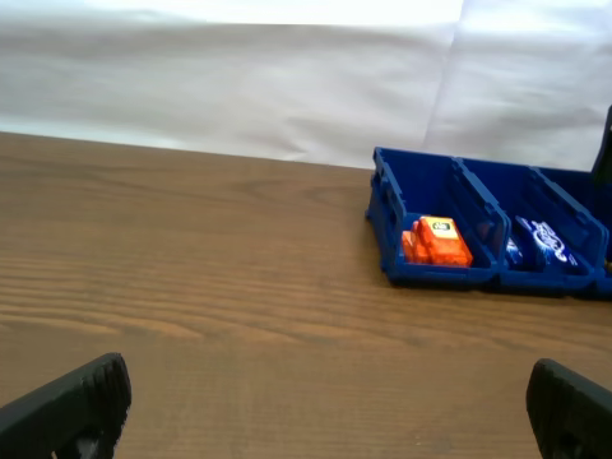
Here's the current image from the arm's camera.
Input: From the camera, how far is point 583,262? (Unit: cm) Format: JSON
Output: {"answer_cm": 38.5}
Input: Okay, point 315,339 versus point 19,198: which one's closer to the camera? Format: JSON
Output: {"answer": "point 315,339"}
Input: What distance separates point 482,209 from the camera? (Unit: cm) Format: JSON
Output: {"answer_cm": 40.0}
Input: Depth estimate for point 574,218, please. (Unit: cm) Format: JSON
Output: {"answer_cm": 40.5}
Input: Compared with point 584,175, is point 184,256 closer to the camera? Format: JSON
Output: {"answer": true}
